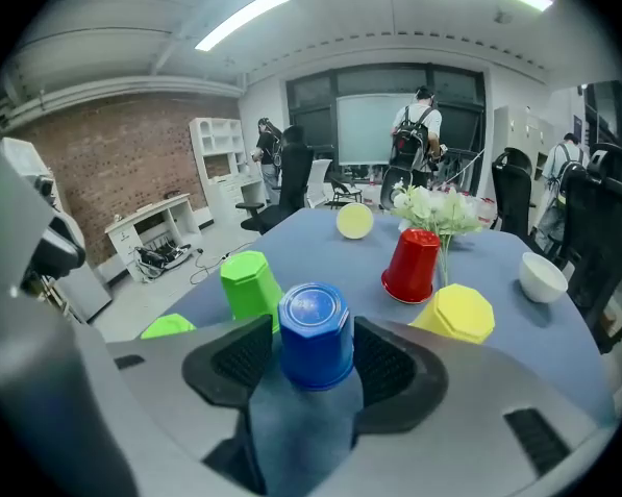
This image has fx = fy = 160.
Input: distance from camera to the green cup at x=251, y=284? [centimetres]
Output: 13.8 cm
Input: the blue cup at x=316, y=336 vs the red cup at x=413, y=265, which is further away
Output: the red cup
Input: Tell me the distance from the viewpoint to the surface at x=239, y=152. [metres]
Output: 2.832 m
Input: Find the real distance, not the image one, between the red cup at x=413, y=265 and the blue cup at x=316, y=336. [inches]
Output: 5.7 in
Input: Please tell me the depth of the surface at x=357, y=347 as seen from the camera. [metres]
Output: 0.085 m
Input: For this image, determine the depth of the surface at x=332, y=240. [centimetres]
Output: 32.8 cm
